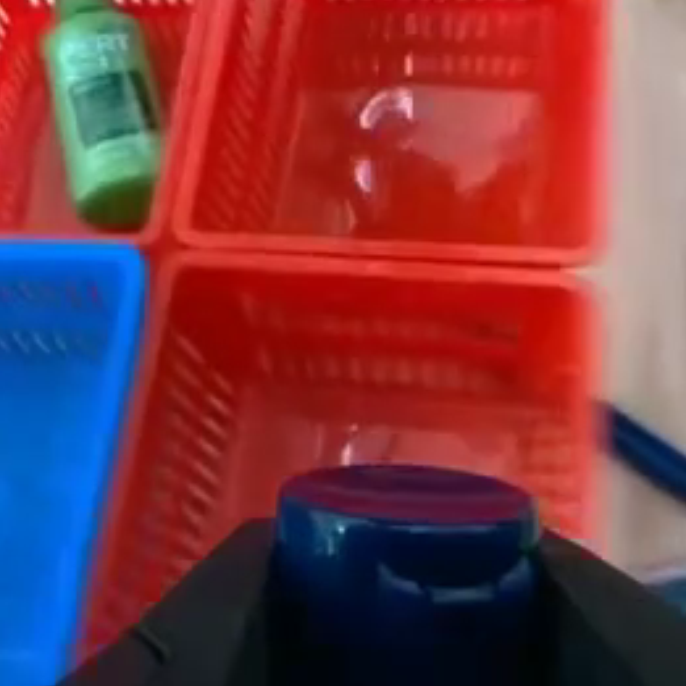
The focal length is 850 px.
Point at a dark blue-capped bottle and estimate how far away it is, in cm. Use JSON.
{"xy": [403, 563], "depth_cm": 8.1}
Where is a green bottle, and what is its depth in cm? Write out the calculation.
Position in the image: (106, 101)
Opposite edges: (55, 116), (155, 96)
Size in pixels = √((155 − 55)² + (116 − 96)²) = 102 px
True size ≈ 3.4 cm
Distance from the camera = focal length × true size / size in pixels = 850 × 3.4 / 102 = 28.3 cm
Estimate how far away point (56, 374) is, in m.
0.273
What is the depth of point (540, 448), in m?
0.231
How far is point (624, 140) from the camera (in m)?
0.282
